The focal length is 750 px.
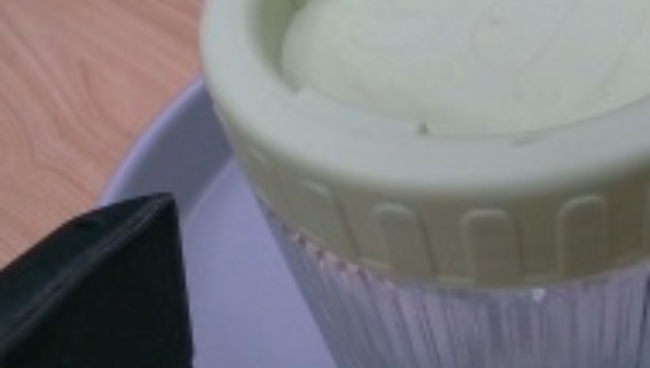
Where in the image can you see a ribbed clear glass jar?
[521,362]

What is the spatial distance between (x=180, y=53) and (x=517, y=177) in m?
0.33

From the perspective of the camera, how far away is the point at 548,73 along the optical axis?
0.09 m

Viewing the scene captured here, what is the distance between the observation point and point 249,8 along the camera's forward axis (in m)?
0.10

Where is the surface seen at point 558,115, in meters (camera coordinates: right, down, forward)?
(0.028, -0.008, 0.087)

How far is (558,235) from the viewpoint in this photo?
0.243ft

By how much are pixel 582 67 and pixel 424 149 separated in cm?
3.0

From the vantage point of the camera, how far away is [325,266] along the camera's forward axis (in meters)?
0.10

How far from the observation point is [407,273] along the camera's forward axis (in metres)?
0.09

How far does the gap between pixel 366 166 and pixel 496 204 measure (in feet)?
0.04

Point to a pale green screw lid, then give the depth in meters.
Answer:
(507, 53), 0.097 meters

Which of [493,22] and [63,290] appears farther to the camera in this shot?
[493,22]

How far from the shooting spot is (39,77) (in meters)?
0.39

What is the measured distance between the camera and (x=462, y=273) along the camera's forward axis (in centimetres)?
8.1

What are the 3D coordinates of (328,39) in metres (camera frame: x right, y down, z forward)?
(0.001, -0.021, 0.109)

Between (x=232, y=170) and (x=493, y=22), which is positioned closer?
(x=493, y=22)

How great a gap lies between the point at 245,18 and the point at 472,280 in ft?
0.15

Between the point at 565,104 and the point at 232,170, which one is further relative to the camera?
the point at 232,170

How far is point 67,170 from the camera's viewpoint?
33.8cm
